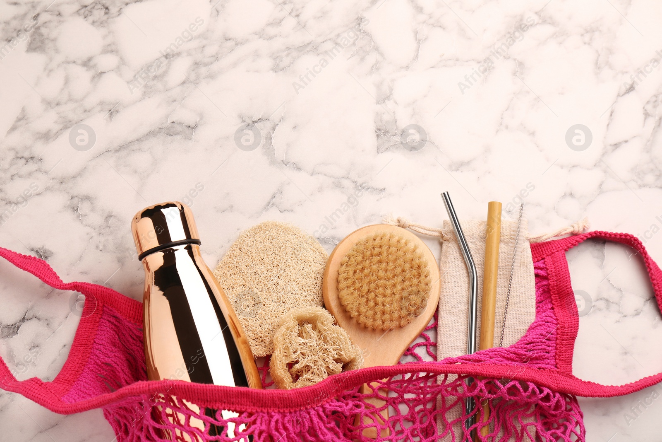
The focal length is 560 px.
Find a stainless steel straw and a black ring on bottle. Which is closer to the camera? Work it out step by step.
Stainless steel straw: at (471, 295), depth: about 40.5 cm
Black ring on bottle: at (167, 246), depth: about 36.1 cm
Comparison: 36.1 < 40.5
Answer: black ring on bottle
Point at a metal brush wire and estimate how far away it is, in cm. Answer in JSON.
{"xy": [512, 274], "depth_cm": 41.1}
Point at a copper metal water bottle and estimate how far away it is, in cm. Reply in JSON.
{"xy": [187, 305], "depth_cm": 35.5}
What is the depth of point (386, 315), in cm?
38.6
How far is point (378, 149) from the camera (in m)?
0.439
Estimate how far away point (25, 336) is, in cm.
40.8
